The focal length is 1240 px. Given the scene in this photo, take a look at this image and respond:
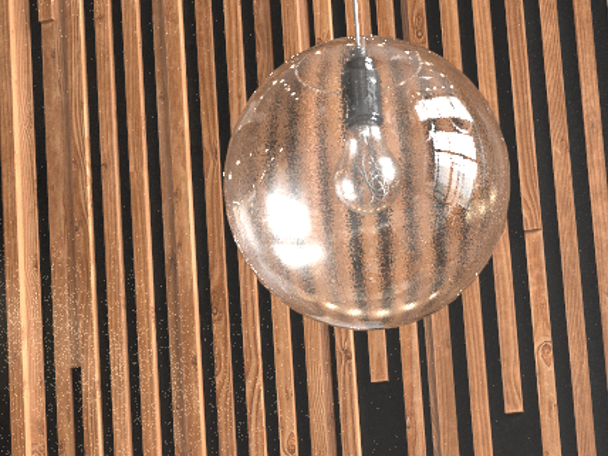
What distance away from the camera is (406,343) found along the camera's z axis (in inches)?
125

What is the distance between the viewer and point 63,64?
12.1ft

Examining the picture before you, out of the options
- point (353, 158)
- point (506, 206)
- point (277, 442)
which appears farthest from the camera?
point (277, 442)

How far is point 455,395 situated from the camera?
313cm

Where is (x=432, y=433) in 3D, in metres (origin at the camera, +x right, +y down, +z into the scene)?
(0.33, 0.52, 3.11)

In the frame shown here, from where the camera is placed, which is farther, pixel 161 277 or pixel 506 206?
pixel 161 277

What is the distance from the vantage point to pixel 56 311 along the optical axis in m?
3.50

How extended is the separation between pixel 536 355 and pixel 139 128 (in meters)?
1.27

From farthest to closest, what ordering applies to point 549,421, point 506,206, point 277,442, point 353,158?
1. point 277,442
2. point 549,421
3. point 506,206
4. point 353,158

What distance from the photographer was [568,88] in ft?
10.7

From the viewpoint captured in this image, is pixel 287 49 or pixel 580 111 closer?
pixel 580 111

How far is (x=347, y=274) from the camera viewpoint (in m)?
0.98

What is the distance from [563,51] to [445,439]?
1.04 meters

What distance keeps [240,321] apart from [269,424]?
0.29m

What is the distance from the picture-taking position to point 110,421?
338 centimetres

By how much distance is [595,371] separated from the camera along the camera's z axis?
3.05 meters

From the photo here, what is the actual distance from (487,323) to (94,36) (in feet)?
4.64

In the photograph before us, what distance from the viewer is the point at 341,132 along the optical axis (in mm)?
960

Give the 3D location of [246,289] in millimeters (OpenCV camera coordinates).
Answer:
(-153, 163, 3352)

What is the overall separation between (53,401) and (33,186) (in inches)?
24.3

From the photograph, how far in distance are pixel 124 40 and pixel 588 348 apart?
1558 millimetres

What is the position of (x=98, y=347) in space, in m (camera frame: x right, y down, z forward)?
(-0.56, 0.33, 3.44)

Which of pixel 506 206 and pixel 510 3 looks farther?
pixel 510 3
